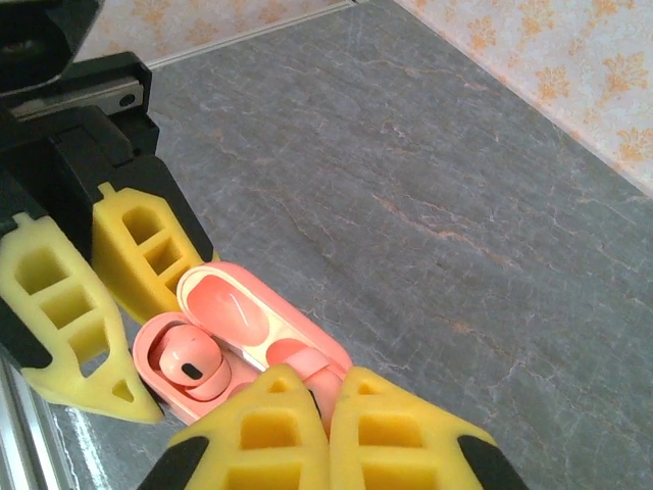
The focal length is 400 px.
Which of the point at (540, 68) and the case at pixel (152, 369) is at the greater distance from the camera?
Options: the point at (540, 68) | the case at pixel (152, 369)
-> the point at (540, 68)
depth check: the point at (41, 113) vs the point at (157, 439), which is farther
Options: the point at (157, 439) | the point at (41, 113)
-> the point at (157, 439)
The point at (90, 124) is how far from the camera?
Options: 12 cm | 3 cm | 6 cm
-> 12 cm
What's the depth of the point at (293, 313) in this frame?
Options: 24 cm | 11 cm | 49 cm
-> 11 cm
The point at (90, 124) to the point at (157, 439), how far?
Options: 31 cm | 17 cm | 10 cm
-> 31 cm
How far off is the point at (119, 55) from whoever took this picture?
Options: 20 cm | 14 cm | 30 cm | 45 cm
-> 14 cm
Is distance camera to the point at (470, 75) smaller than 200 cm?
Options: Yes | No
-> Yes
